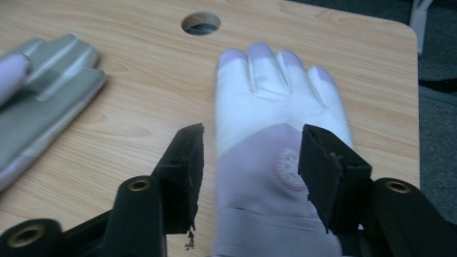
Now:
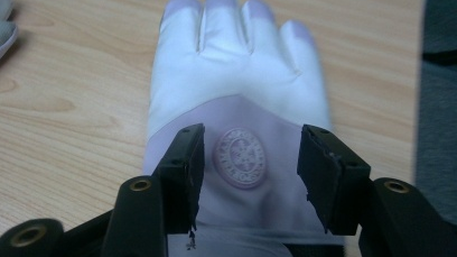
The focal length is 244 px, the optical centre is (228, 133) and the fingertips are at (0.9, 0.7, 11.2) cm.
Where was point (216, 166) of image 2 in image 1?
[277, 174]
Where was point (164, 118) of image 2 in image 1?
[228, 141]
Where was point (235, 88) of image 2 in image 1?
[283, 119]
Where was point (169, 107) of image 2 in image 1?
[234, 134]
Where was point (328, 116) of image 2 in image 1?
[351, 139]
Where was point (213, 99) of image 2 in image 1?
[268, 127]
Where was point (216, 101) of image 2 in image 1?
[270, 129]
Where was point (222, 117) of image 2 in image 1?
[275, 139]
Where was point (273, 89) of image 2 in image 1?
[310, 119]
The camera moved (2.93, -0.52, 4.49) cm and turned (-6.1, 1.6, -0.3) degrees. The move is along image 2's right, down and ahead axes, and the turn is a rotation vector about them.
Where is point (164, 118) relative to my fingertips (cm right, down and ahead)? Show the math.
Same point in image 1: (228, 141)
Lens distortion: small
Without the rotation = (228, 141) rotated by (6.1, -1.6, 0.3) degrees = (221, 115)
Shift in x = 221 − 164 = 57 px
Pixels from centre = 221 − 228 = -7 px
Depth = (focal length × move right − pixels from centre × move ahead) ÷ shift = (244 × 2.93 − (-7) × 4.49) ÷ 57 = (714.92 − (-31.43)) ÷ 57 = 746.35 ÷ 57 = 13.1 cm
Right of the camera = (x − centre x) × depth ÷ focal length = (164 − 228) × 13.1 ÷ 244 = -3.4 cm
Down from the camera = (y − centre y) × depth ÷ focal length = (118 − 133) × 13.1 ÷ 244 = -0.8 cm
From the fingertips = (right, down, depth) − fingertips = (-3.4, -0.8, 13.1) − (0.9, 0.7, 11.2) = (-4.3, -1.5, 1.9) cm
If I closed now, would that point be between the fingertips? no
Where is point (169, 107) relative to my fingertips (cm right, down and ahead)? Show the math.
Same point in image 1: (234, 134)
Lens distortion: small
Without the rotation = (234, 134) rotated by (6.1, -1.6, 0.3) degrees = (227, 108)
Shift in x = 227 − 169 = 58 px
Pixels from centre = 227 − 228 = -1 px
Depth = (focal length × move right − pixels from centre × move ahead) ÷ shift = (244 × 2.93 − (-1) × 4.49) ÷ 58 = (714.92 − (-4.49)) ÷ 58 = 719.41 ÷ 58 = 12.4 cm
Right of the camera = (x − centre x) × depth ÷ focal length = (169 − 228) × 12.4 ÷ 244 = -3.0 cm
Down from the camera = (y − centre y) × depth ÷ focal length = (107 − 133) × 12.4 ÷ 244 = -1.3 cm
From the fingertips = (right, down, depth) − fingertips = (-3.0, -1.3, 12.4) − (0.9, 0.7, 11.2) = (-3.9, -2.0, 1.2) cm
If I closed now, would that point be between the fingertips? no
